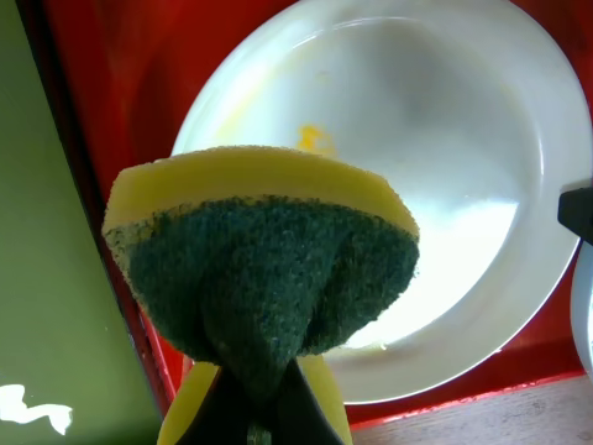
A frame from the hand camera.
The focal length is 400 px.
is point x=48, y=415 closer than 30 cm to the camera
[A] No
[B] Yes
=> B
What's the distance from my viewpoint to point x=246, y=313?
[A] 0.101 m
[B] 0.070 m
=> B
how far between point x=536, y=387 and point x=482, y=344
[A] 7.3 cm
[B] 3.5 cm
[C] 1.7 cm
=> A
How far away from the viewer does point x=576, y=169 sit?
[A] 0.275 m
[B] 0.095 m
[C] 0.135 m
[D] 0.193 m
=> D
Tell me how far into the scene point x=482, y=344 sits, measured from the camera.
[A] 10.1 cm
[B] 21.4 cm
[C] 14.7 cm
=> B
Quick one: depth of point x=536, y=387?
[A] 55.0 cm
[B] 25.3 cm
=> B
